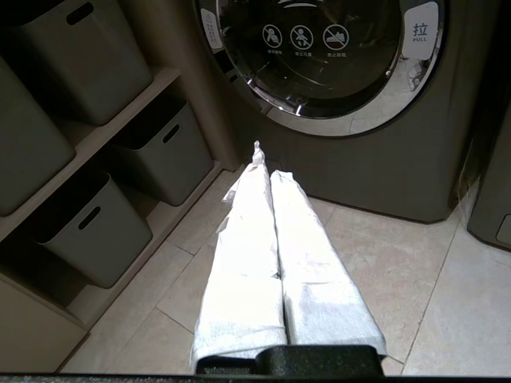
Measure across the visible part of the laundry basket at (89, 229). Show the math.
True size: about 25.0 cm
Opposite edges: (64, 259), (121, 192)
Size in the image = sqrt((121 - 64)^2 + (259 - 192)^2) = 88 px
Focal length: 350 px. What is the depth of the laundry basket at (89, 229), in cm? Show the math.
Distance = focal length * true size / size in the image = 350 * 25.0 / 88 = 99.4 cm
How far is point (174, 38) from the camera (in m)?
1.010
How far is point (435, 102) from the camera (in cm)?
70.6
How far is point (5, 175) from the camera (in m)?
0.813
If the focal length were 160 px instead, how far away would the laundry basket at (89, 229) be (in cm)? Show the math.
Distance = focal length * true size / size in the image = 160 * 25.0 / 88 = 45.5 cm
